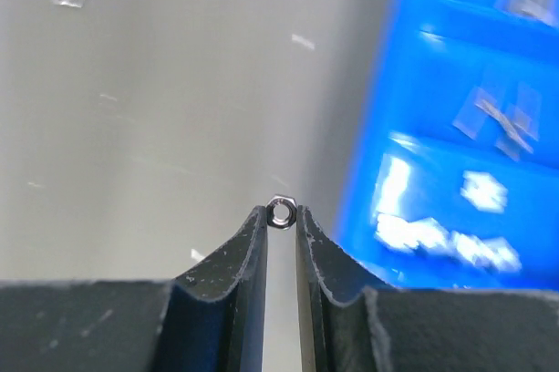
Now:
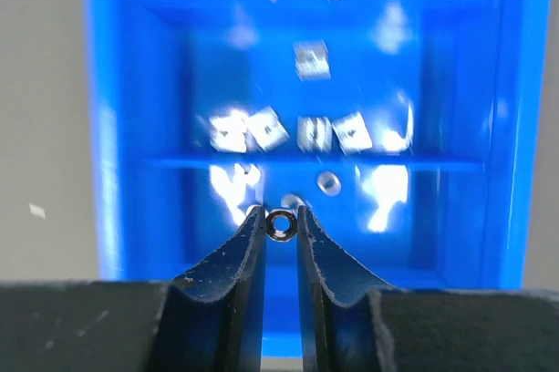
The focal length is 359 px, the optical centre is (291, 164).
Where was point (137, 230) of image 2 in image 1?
hidden
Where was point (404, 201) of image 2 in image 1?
hidden
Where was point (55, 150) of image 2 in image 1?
[226, 207]
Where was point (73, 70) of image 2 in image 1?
[263, 143]
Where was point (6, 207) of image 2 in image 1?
[167, 245]
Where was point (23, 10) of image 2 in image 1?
[234, 82]
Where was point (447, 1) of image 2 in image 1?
out of view
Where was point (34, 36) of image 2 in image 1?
[237, 106]
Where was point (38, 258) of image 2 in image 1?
hidden
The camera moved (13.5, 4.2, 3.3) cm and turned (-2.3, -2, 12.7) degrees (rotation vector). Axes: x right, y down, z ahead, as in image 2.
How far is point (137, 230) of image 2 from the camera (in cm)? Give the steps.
In image 1: hidden, so can't triangulate
Estimated depth ≈ 18.5 cm
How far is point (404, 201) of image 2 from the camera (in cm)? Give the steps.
In image 1: hidden, so can't triangulate
Estimated depth ≈ 24.4 cm
